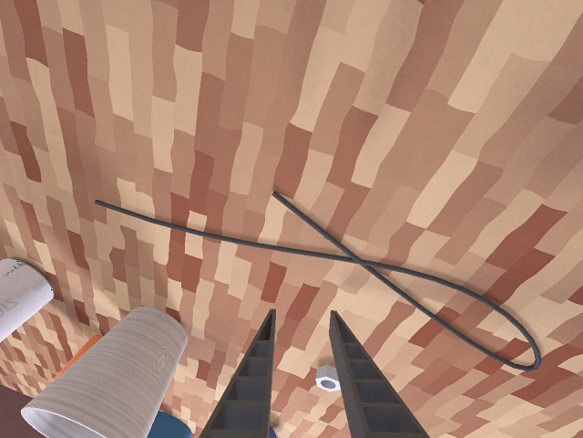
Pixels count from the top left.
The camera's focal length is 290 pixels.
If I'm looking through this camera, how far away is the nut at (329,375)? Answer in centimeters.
Approximately 23cm.

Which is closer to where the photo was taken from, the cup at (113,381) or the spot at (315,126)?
The spot at (315,126) is nearer the lens.

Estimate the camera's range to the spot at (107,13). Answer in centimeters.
Roughly 13cm.

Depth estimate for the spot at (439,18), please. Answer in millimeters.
Estimated at 105mm.

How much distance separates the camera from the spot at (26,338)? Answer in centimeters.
Close to 35cm.

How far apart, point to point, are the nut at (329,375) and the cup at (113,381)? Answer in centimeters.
That's roughly 15cm.

